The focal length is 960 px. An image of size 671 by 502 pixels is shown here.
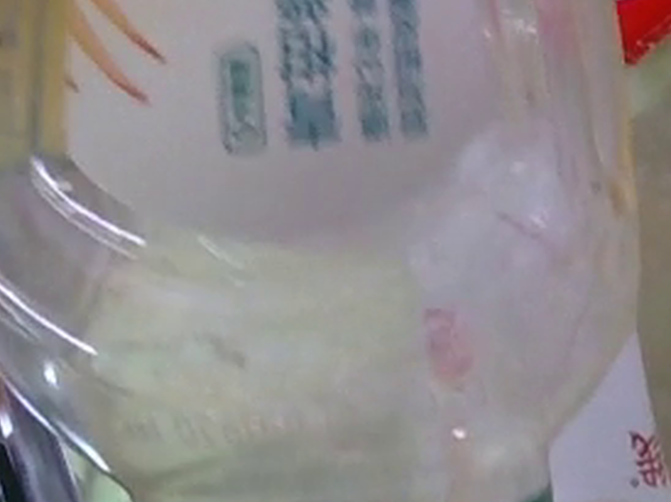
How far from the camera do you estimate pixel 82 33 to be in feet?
0.294

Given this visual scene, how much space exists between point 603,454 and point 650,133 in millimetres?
111

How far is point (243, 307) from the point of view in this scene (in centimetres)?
8.5

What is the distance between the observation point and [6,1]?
0.092m

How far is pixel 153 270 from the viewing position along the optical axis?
88mm

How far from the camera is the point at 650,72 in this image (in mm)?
301

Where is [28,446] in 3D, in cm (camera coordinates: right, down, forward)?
(-15.4, 9.8, 50.2)

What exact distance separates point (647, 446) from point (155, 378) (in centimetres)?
18.5

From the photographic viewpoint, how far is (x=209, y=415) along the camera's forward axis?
3.33 inches

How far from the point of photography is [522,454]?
8.6cm

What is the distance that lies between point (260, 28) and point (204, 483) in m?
0.041

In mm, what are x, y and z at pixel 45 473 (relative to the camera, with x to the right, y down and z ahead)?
(-141, 108, 487)

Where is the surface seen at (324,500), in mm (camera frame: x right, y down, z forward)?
(-1, 20, 81)

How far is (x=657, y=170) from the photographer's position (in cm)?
29.2

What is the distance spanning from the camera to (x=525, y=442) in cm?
8.6
